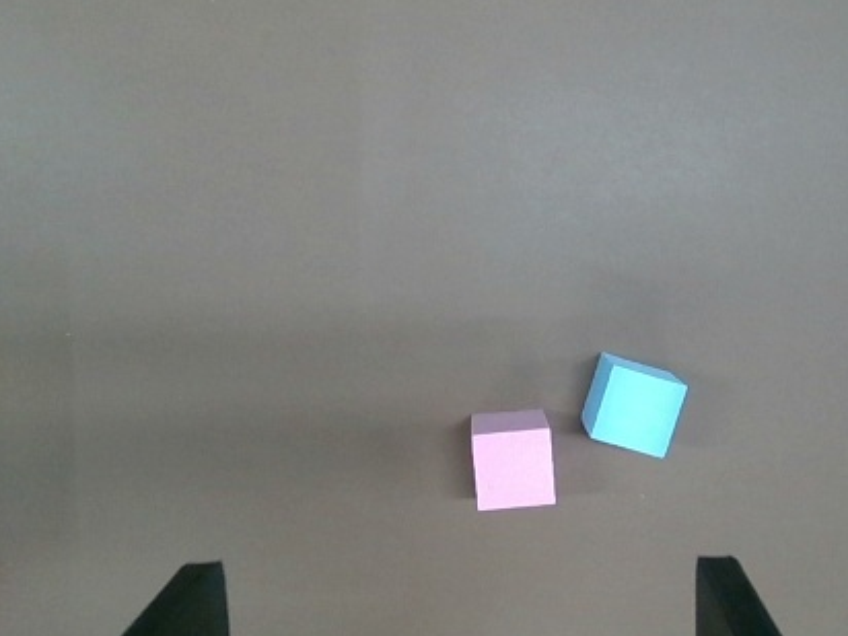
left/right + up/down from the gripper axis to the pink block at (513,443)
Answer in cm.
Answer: The gripper should go 1.3 cm to the right and 11.3 cm down.
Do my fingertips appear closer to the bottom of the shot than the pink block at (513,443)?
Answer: Yes.
